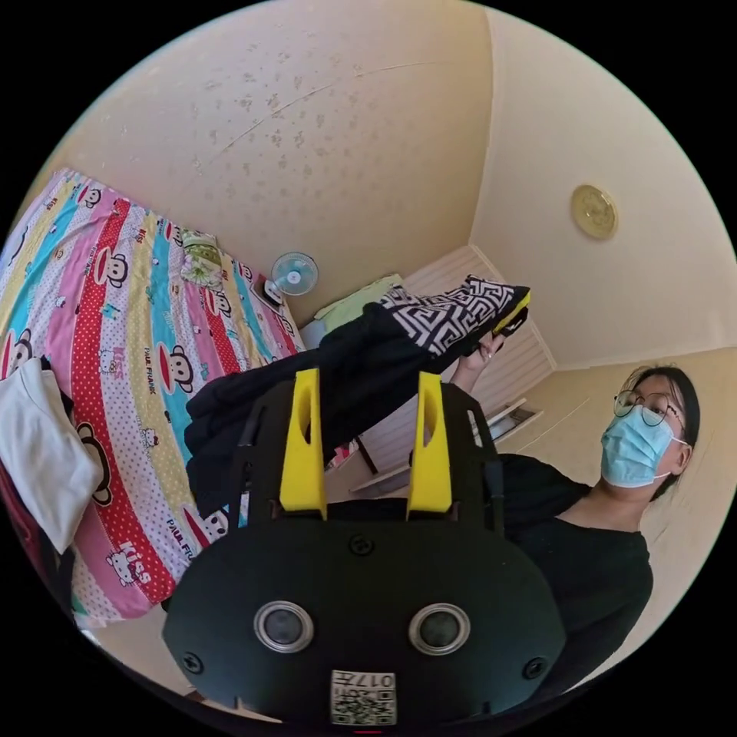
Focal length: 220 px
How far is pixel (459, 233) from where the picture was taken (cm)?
I'd estimate 269.4 centimeters.

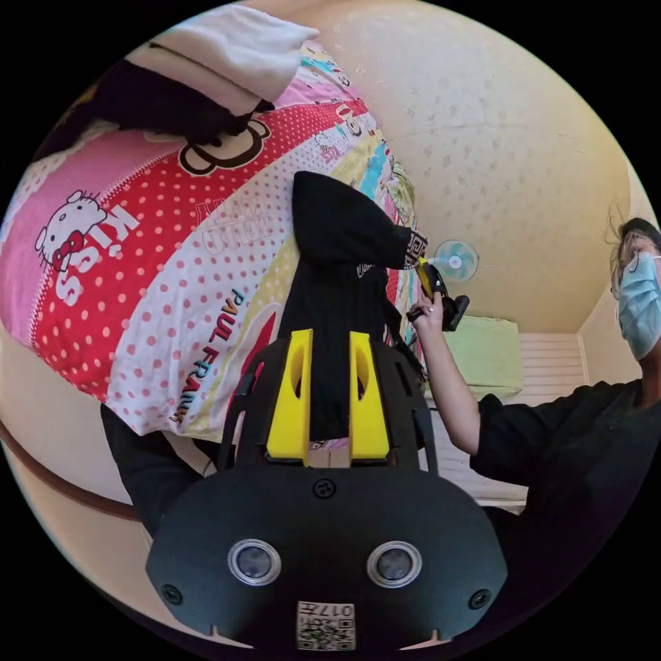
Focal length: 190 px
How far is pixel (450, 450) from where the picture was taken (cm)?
I'd estimate 216.2 centimeters.

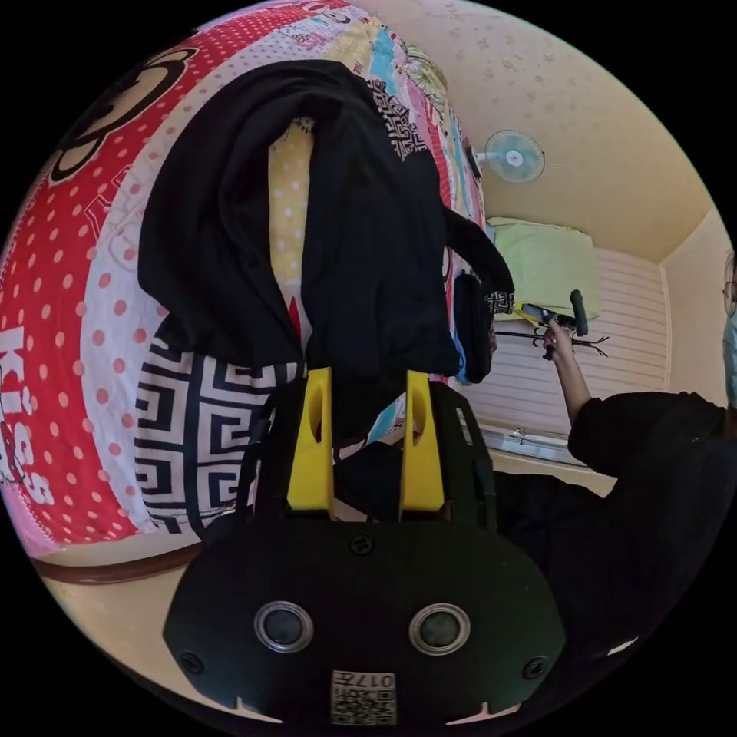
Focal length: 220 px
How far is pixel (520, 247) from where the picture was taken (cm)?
I'd estimate 178.0 centimeters.

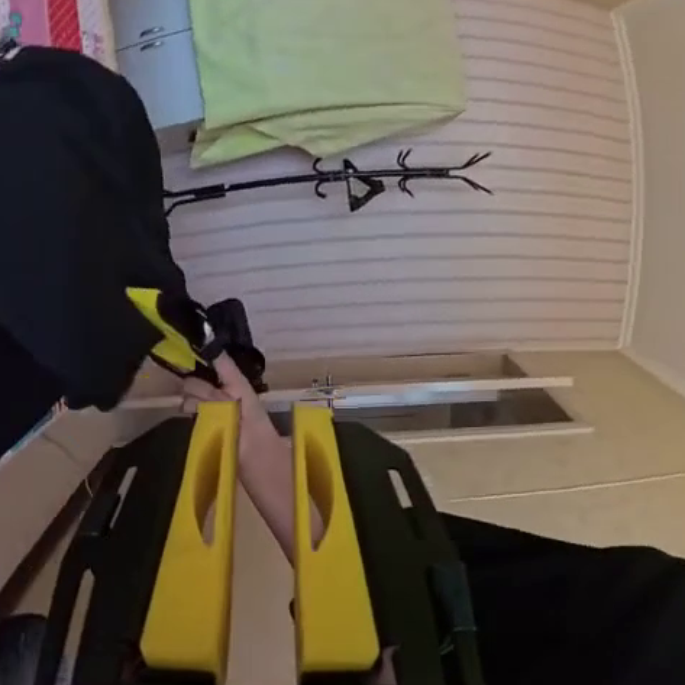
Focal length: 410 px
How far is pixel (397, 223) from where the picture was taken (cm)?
I'd estimate 235.2 centimeters.

